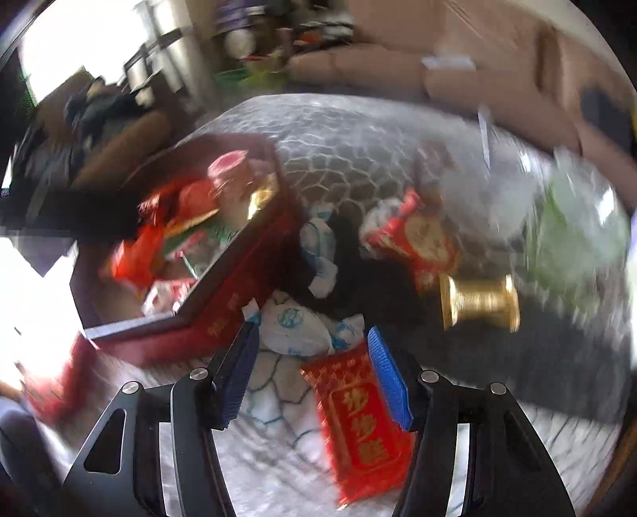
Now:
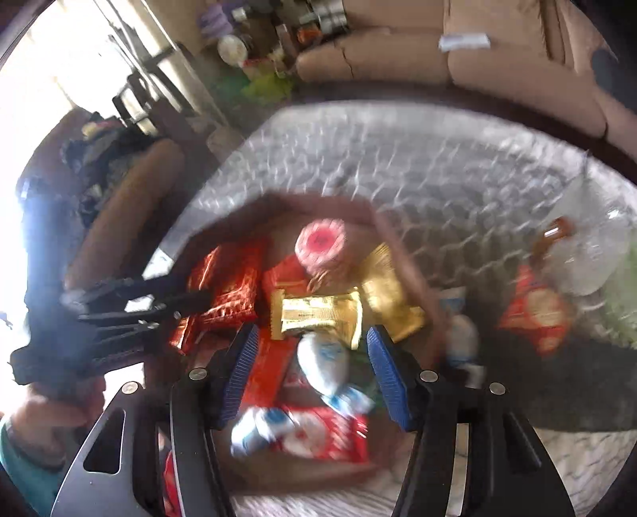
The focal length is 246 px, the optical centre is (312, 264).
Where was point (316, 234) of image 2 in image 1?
[225, 158]
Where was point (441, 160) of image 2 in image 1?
[364, 132]
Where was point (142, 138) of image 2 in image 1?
[136, 107]
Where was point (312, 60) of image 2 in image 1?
[304, 62]
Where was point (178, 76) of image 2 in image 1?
[186, 58]
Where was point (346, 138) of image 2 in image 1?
[293, 114]
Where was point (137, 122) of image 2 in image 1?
[135, 92]
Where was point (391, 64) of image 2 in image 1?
[373, 73]
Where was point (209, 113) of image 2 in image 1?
[203, 98]
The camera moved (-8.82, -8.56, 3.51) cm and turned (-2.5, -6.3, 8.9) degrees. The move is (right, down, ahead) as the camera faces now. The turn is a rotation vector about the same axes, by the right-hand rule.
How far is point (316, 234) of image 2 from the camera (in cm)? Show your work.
Same point in image 1: (225, 158)
Lens distortion: too large to triangulate
Depth ≈ 20.4 cm
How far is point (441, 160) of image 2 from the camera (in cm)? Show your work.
Same point in image 1: (364, 132)
Lens distortion: too large to triangulate
Depth ≈ 26.5 cm
